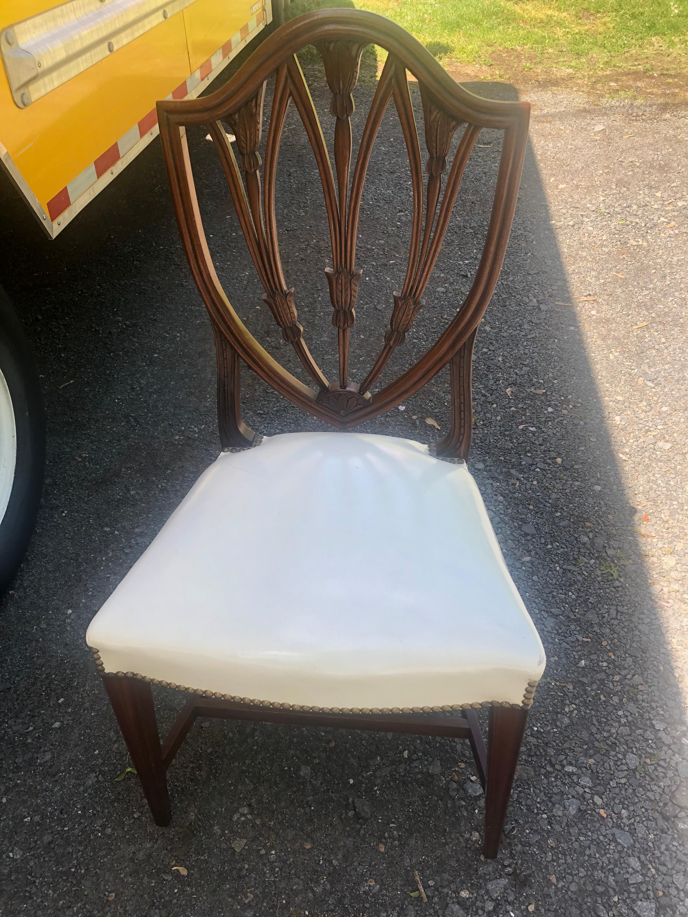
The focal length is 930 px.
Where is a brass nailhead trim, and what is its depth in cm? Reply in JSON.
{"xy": [295, 706], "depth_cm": 112.6}
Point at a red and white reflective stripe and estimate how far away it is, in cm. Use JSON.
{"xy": [141, 132], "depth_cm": 187.4}
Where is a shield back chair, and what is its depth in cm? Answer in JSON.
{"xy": [330, 510], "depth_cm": 123.1}
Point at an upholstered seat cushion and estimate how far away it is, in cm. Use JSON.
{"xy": [325, 583], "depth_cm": 113.8}
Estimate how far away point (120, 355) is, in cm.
230.6
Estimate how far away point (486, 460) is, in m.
2.009
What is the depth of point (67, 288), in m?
2.527
